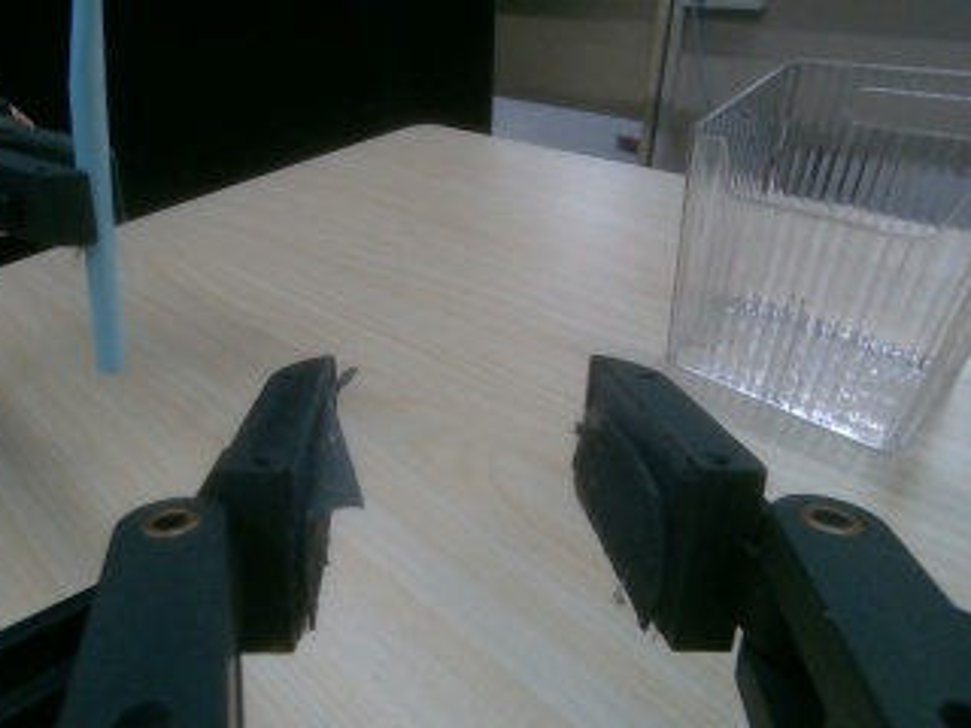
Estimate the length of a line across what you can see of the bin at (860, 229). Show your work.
Physical size ≈ 15.1 cm
Edges: (840, 434), (877, 66)
Size in the image = sqrt((877 - 840)^2 + (434 - 66)^2) = 370 px
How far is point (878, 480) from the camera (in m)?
0.237
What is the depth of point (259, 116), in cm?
137.4
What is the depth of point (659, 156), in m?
1.674
